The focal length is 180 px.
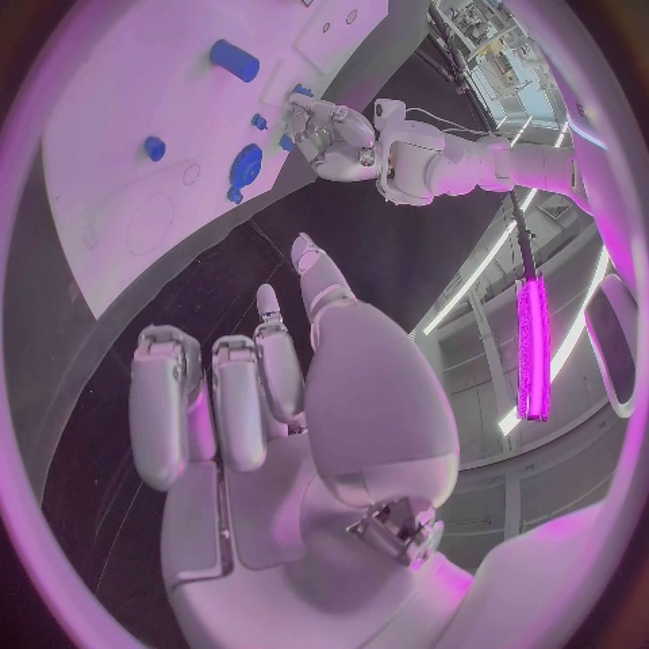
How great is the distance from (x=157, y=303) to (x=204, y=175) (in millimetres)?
571

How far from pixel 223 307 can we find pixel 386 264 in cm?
96.9

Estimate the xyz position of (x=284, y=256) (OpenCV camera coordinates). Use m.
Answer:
(-0.181, -0.285, 0.921)

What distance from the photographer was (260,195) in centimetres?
35.9

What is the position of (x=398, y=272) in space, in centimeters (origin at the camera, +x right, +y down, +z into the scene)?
(52.9, -27.8, 113.8)

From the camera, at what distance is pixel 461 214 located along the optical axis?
94.5 cm

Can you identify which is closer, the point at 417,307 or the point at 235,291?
the point at 235,291

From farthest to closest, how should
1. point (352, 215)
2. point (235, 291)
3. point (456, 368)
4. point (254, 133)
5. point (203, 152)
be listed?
1. point (456, 368)
2. point (352, 215)
3. point (235, 291)
4. point (254, 133)
5. point (203, 152)

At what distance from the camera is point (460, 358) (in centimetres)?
215.5

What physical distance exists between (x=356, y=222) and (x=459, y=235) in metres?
0.766

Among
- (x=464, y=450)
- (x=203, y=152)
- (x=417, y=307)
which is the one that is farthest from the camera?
(x=464, y=450)

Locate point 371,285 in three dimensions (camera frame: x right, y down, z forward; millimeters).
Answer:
(347, -204, 1180)

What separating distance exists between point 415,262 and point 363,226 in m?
0.421

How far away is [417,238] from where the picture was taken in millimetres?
1037

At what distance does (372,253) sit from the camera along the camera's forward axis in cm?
109.1

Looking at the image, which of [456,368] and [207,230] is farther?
[456,368]

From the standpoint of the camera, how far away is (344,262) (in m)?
1.111

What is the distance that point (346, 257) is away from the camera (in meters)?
1.102

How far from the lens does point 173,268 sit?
0.740 ft

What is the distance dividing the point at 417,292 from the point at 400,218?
445mm

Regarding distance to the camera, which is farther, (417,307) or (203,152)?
(417,307)

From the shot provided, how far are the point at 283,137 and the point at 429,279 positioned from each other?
1228 mm

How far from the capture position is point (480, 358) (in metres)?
1.984
